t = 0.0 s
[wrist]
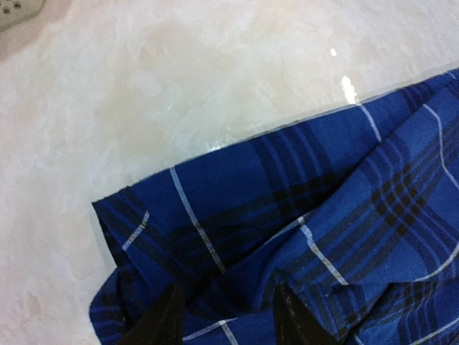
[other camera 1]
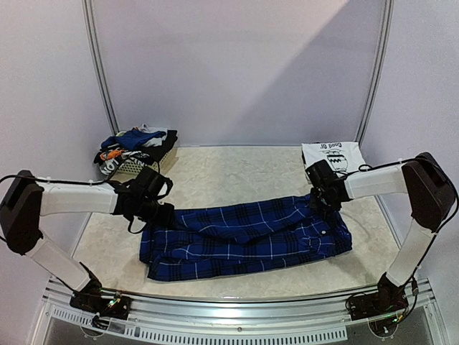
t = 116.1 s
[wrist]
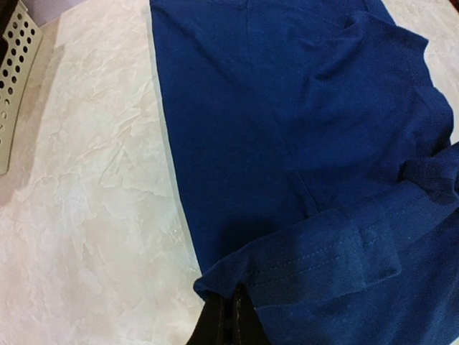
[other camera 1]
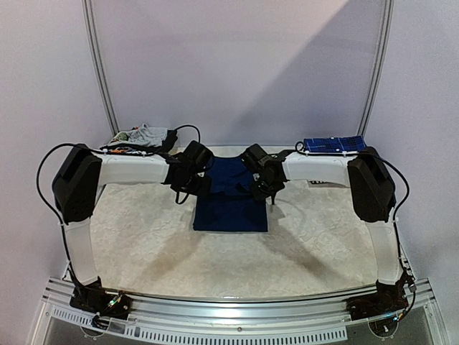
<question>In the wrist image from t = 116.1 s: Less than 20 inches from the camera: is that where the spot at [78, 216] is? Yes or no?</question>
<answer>Yes.</answer>
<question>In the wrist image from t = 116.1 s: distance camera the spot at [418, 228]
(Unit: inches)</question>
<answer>5.1 inches.</answer>
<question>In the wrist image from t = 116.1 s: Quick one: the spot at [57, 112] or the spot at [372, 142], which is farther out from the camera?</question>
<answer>The spot at [57, 112].</answer>
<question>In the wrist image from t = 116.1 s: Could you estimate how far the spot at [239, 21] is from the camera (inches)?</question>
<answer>7.5 inches.</answer>
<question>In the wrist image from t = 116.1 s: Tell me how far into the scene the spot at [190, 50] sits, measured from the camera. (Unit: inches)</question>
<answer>7.3 inches.</answer>
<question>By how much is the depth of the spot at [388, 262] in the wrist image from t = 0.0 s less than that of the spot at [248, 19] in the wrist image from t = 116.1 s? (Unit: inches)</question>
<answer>3.1 inches.</answer>
